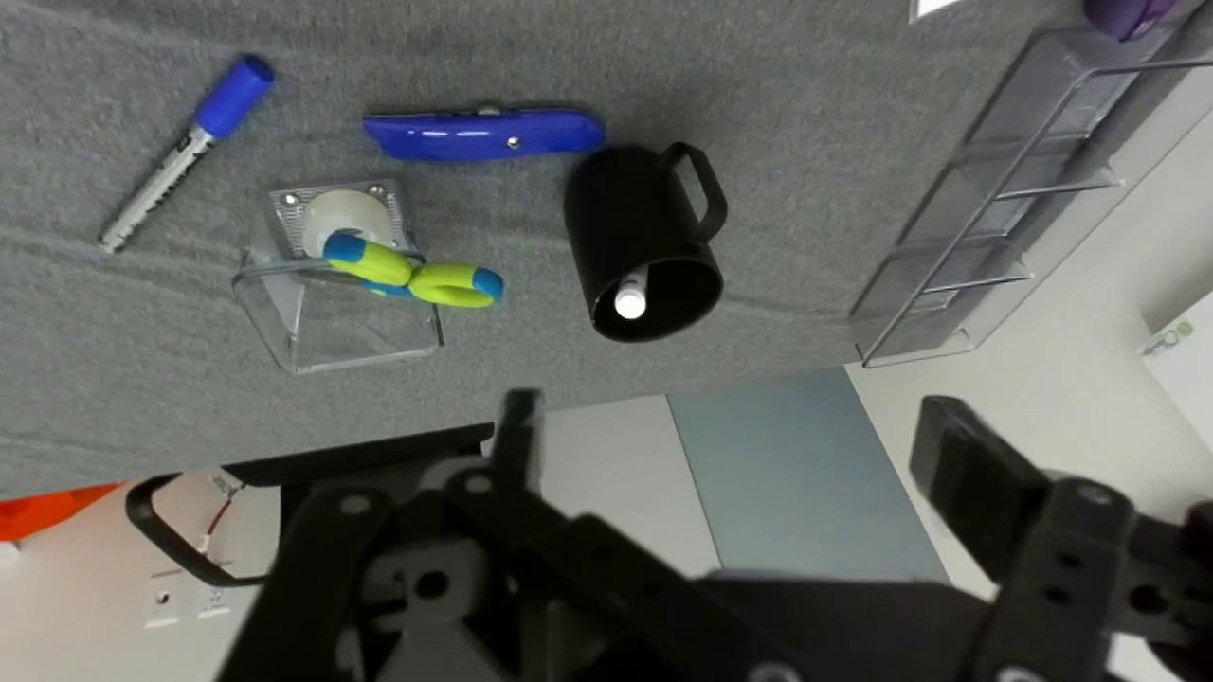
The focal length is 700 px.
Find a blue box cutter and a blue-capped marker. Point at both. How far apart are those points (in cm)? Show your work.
Blue box cutter: pixel (483, 134), depth ≈ 40.6 cm
Blue-capped marker: pixel (185, 152), depth ≈ 37.2 cm
Gap in the image plane ≈ 15.5 cm
Depth gap = 40.6 − 37.2 = 3.4 cm
Straight-line distance = √(gap in the image plane² + depth gap²) = √(15.5² + 3.4²) = 15.9 cm
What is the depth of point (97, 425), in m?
0.584
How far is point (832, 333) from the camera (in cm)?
74.4
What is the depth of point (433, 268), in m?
0.338
